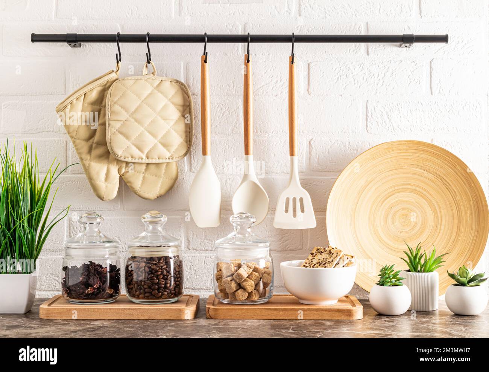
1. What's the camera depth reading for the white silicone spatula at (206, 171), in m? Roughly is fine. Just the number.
1.4
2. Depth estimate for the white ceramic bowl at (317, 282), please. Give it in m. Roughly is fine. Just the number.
1.3
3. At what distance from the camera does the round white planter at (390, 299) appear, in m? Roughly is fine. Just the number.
1.3
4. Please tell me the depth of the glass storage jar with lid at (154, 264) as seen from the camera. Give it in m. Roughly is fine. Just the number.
1.3
